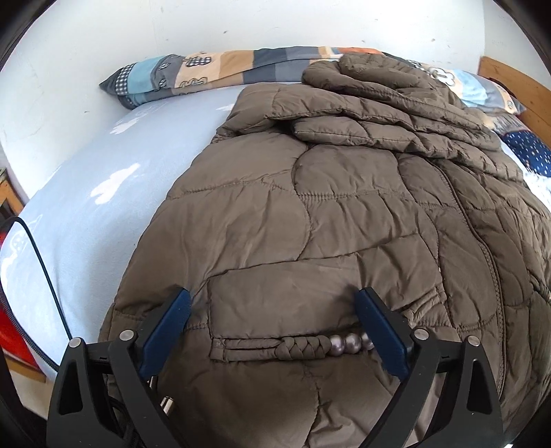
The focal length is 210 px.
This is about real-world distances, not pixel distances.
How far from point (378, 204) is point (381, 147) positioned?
0.283 feet

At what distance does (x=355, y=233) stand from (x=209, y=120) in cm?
36.4

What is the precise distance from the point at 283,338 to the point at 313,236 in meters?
0.060

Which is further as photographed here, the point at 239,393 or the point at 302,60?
the point at 302,60

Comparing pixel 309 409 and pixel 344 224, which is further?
pixel 344 224

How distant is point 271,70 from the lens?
552 mm

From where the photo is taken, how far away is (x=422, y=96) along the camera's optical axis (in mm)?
169

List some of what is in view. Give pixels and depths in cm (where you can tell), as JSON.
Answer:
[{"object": "black cable", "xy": [44, 268]}, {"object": "pale blue sheet", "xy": [121, 193], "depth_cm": 22.7}, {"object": "wooden headboard", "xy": [517, 83]}, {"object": "large brown quilted jacket", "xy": [344, 207], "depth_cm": 13.4}, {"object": "patchwork pillow", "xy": [214, 72], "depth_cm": 55.5}, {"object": "dark blue dotted pillow", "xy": [530, 152]}]

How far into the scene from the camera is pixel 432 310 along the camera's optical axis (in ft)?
0.275

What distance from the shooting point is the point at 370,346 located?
0.271 ft

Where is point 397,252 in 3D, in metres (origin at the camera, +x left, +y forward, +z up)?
(-0.072, 0.108, -0.013)

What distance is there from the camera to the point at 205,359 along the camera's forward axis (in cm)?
8.5

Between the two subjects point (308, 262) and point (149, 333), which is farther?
point (308, 262)

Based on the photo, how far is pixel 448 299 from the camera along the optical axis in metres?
0.085

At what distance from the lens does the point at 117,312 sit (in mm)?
92

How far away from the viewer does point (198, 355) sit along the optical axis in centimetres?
8.6

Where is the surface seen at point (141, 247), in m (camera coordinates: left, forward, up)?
(0.087, 0.118, -0.012)

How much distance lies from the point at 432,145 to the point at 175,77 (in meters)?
0.769
